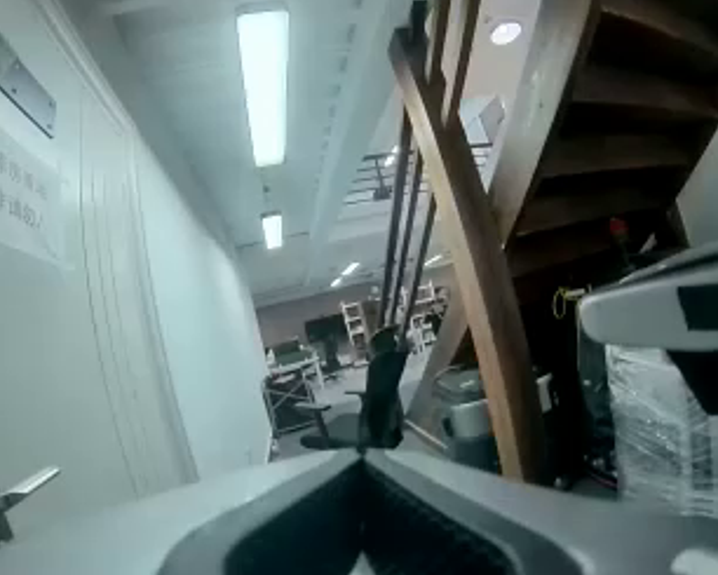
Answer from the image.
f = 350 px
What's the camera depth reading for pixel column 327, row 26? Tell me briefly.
Close to 1.49 meters.

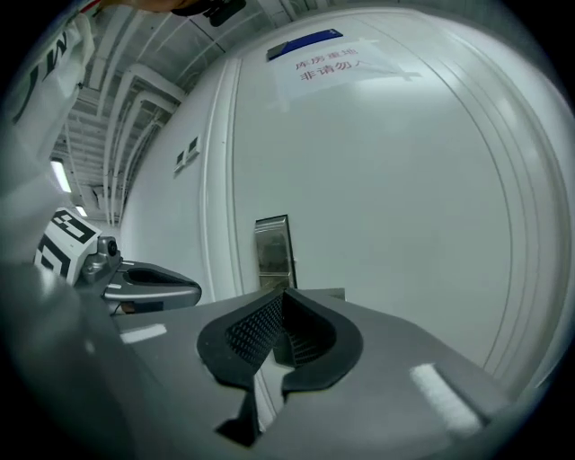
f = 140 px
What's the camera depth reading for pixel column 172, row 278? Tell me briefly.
Close to 0.12 meters.

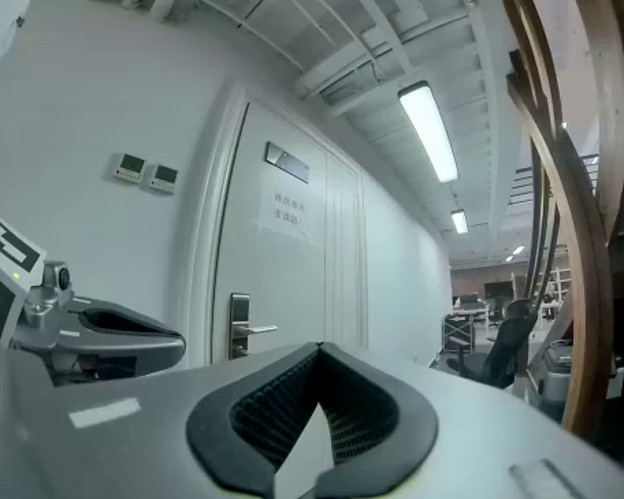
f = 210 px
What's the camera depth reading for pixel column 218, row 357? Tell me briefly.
Close to 0.61 meters.

